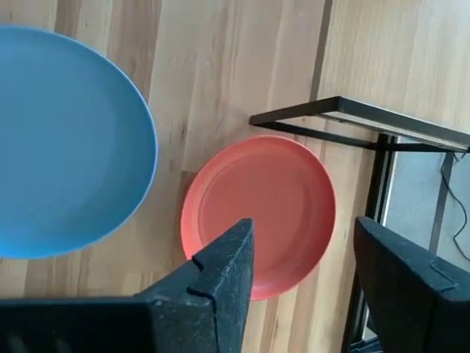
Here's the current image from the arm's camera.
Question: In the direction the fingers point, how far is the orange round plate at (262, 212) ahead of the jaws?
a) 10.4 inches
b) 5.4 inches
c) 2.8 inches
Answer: a

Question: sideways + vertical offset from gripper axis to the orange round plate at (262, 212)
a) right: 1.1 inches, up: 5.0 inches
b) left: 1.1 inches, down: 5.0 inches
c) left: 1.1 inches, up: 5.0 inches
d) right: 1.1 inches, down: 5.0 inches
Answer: b

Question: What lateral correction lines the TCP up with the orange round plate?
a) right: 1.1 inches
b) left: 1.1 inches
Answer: b

